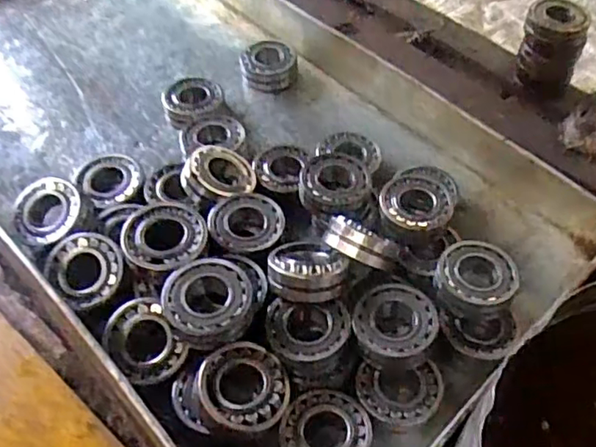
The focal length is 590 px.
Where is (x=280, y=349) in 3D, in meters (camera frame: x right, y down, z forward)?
(-0.023, 0.166, 0.770)

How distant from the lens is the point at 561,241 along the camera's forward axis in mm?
949

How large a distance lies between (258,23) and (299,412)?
0.923 metres

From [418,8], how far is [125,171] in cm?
84.1

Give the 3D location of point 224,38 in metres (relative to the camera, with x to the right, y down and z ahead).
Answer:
(-0.160, -0.407, 1.297)

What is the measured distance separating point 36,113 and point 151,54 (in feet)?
0.888

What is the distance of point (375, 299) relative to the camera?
803mm

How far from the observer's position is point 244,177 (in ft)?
3.219

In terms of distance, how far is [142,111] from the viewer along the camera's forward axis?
1154mm

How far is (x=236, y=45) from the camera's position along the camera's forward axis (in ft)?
4.230

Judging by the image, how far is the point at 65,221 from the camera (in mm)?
911

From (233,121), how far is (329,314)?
1.450 feet

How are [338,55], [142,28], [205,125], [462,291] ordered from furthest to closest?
[142,28] → [338,55] → [205,125] → [462,291]

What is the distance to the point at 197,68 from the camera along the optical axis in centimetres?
123.4

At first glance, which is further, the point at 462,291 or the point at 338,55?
the point at 338,55

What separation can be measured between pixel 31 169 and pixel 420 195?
67.2 cm

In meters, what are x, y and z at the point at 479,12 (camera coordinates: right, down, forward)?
(0.515, -0.599, 1.640)

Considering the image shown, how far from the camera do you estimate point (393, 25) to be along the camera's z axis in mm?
1388

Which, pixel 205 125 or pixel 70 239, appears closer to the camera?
pixel 70 239

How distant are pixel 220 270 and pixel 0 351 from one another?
41.7 cm

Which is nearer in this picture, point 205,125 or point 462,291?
point 462,291

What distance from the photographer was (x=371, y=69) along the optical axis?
1.137 m

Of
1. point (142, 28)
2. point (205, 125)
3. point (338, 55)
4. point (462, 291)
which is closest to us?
point (462, 291)
